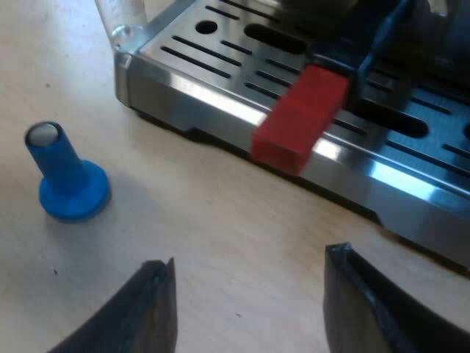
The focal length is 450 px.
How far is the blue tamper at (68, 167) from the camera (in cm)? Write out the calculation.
Physical size: about 7.3 cm
Endpoints: (57, 122), (81, 219)
Apparent size = sqrt((81 - 57)^2 + (219 - 122)^2) = 100 px
Distance = focal length * physical size / apparent size = 450 * 7.3 / 100 = 32.9 cm
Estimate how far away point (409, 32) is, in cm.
34.5
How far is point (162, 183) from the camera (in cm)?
35.5
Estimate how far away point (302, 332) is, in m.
0.285
